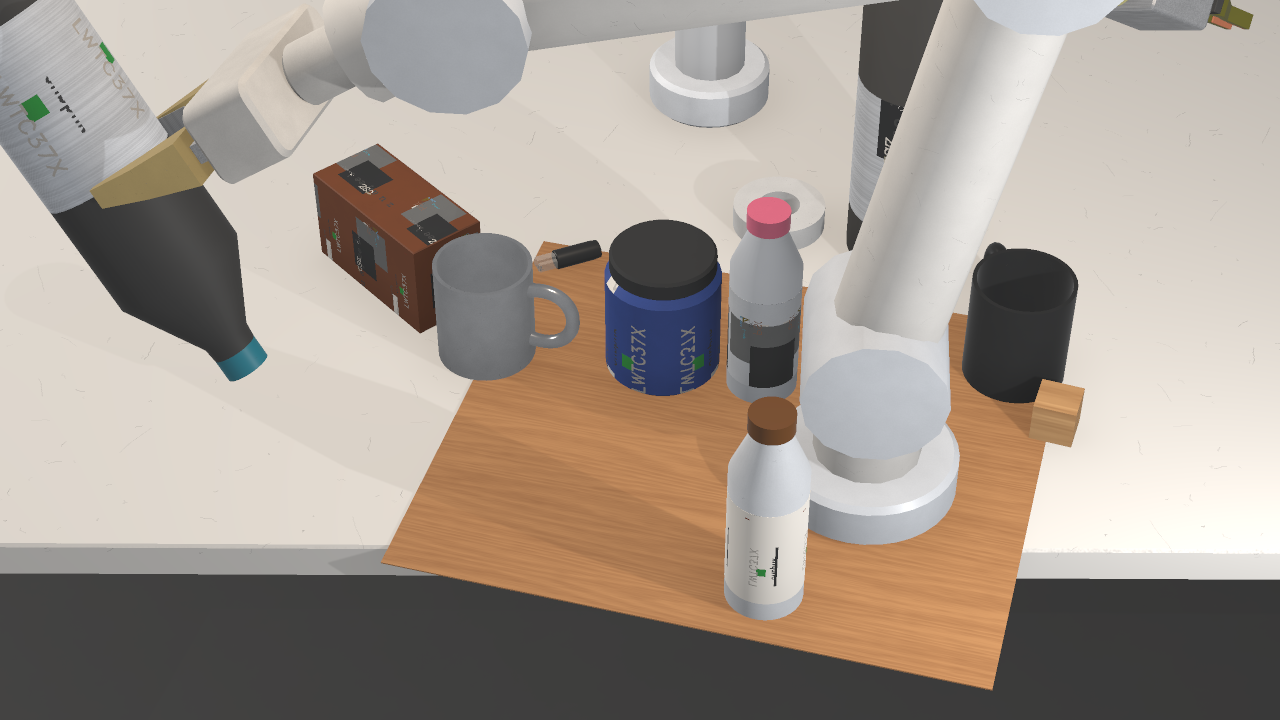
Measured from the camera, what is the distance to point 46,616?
2.70 meters

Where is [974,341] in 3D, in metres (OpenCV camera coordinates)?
(0.235, -0.013, 1.606)

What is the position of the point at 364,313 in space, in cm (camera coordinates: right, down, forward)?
(-20.5, -3.5, 169.4)

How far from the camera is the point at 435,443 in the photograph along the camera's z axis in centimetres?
158.7

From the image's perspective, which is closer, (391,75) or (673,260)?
(391,75)

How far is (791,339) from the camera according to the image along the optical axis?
1.59m

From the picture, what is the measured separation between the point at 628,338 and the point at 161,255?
1.124 ft

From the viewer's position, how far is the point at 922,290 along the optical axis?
1.40 metres

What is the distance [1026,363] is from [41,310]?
0.72 m

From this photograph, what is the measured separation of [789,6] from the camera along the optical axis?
1273 millimetres

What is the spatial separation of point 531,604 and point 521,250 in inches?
45.12

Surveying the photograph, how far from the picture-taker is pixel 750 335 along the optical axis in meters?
1.58

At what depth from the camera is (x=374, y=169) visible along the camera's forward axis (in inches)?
67.00

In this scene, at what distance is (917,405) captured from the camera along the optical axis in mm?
1436

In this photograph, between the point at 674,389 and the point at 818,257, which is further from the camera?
the point at 818,257

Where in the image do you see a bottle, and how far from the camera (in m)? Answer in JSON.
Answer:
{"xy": [764, 305], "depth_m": 1.557}

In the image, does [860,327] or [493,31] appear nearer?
[493,31]

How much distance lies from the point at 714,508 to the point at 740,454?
0.488 ft
